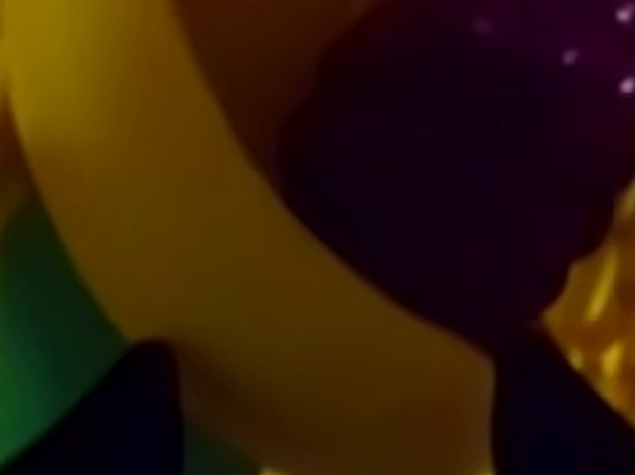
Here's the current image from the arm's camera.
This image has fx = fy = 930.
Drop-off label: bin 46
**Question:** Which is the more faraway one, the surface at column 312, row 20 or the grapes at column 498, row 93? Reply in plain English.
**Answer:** I think the surface at column 312, row 20.

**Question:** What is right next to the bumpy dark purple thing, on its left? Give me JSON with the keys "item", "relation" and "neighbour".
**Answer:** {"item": "curved yellow object", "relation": "next to", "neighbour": "bumpy dark purple object"}

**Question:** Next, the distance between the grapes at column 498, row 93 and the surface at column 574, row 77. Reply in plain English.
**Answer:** Somewhere around 0.014 m.

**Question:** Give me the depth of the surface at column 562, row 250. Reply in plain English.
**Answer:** The depth is 0.166 m.

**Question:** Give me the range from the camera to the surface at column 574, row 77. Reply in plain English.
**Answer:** Looks like 0.153 m.

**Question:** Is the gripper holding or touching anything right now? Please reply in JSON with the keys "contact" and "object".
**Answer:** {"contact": "appears to be between or against the fingers", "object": "curved yellow object that looks like a banana"}

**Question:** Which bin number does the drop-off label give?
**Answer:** The label gives bin 46.

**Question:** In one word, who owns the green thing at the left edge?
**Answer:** Unknown

